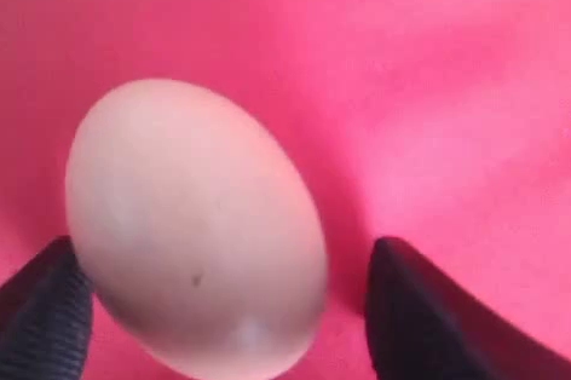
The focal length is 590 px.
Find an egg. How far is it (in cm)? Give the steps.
Location: (194, 217)
Edge pixels: (95, 289), (297, 174)
Apparent size = sqrt((297 - 95)^2 + (289 - 174)^2) = 232 px
Real size ≈ 4.3 cm
Depth = focal length * real size / apparent size = 590 * 4.3 / 232 = 10.9 cm
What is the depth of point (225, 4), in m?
0.132
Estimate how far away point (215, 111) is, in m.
0.113
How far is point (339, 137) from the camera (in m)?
0.130
